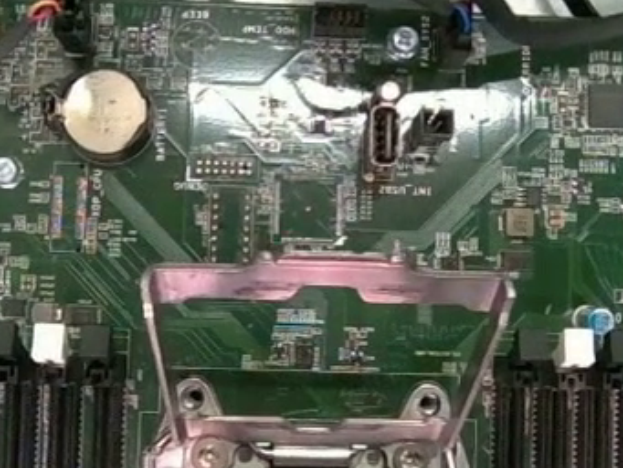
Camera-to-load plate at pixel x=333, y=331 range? 17.3 cm.
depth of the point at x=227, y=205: 17.6 cm.
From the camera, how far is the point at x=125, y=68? 17.9 cm.
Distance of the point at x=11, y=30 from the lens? 16.1 cm.
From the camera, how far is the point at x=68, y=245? 17.2 cm.
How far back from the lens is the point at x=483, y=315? 17.4 cm.
